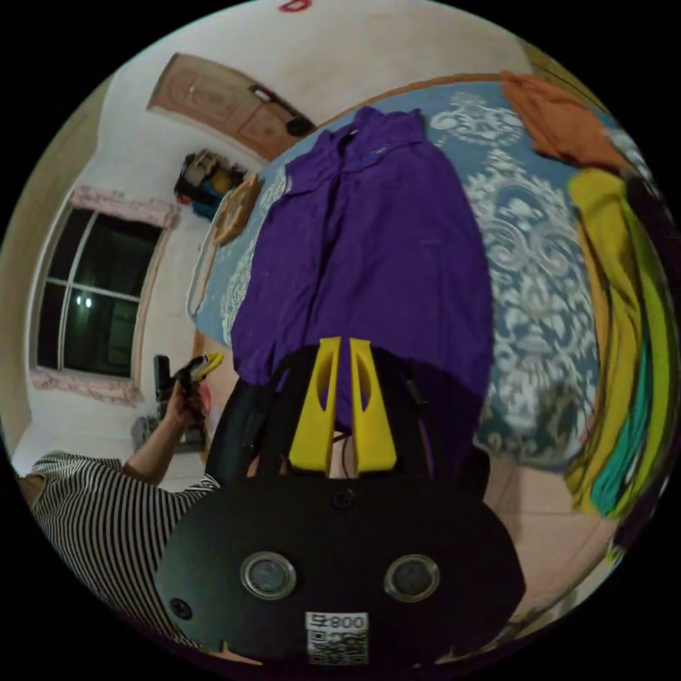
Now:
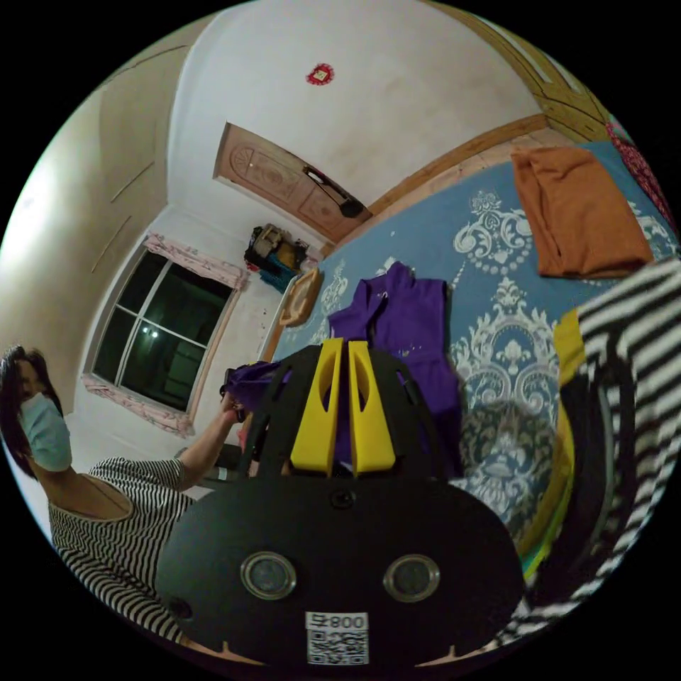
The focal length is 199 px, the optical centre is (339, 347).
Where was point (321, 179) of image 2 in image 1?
[269, 97]
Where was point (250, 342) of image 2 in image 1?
[184, 285]
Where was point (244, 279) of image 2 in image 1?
[174, 215]
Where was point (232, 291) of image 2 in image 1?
[162, 230]
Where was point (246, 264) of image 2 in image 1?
[176, 197]
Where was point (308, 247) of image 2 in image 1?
[246, 171]
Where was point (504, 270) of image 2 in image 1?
[494, 144]
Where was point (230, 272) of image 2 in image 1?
[158, 208]
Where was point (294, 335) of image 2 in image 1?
[229, 253]
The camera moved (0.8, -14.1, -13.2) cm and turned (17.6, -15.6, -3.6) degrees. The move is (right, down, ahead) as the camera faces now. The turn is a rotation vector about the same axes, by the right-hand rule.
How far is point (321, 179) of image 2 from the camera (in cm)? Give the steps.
Match in image 1: (269, 97)
Lens distortion: too large to triangulate
Depth by eye ≈ 196.9 cm
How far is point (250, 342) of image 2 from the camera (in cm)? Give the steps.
Match in image 1: (184, 285)
Lens distortion: too large to triangulate
Depth by eye ≈ 326.4 cm
